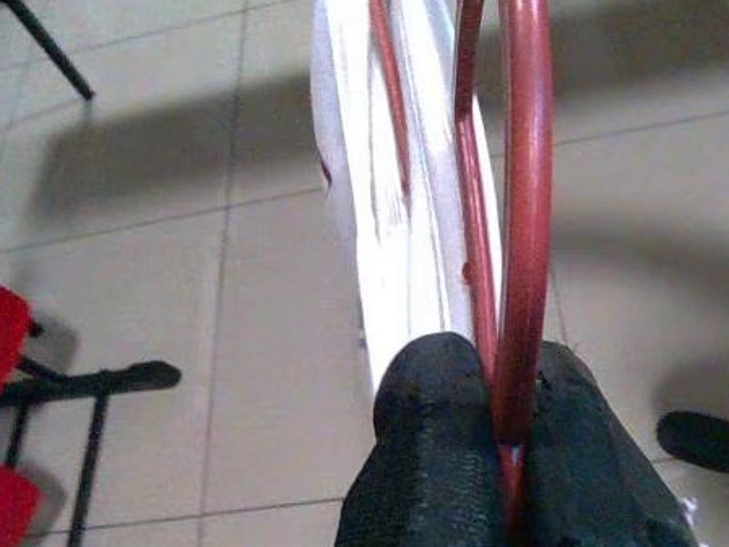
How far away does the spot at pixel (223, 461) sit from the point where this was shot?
95.2 centimetres

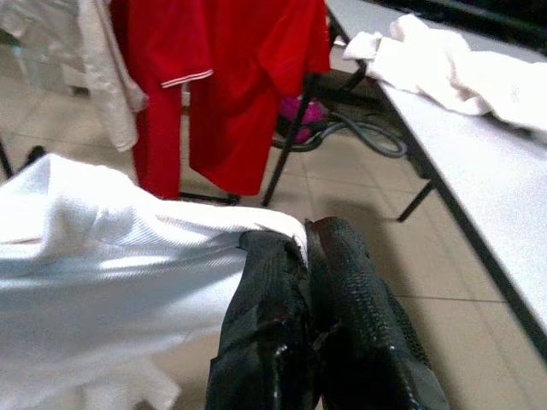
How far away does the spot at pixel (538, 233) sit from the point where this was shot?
31.2 centimetres

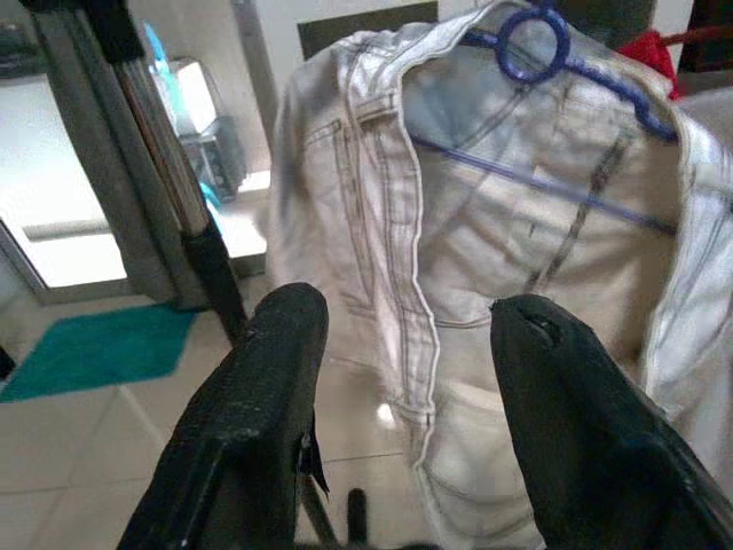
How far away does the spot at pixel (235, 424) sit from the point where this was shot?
6.0 centimetres

